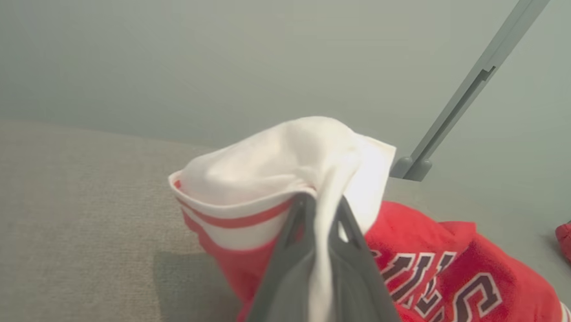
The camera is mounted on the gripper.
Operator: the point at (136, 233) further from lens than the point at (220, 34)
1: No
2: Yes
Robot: 1
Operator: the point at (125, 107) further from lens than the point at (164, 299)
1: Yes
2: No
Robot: 1
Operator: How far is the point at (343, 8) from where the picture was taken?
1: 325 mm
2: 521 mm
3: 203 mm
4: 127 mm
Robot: 2
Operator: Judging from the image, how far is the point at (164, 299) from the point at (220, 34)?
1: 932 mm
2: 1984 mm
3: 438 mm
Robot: 3
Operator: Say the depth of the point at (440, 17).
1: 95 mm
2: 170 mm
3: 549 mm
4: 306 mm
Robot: 3
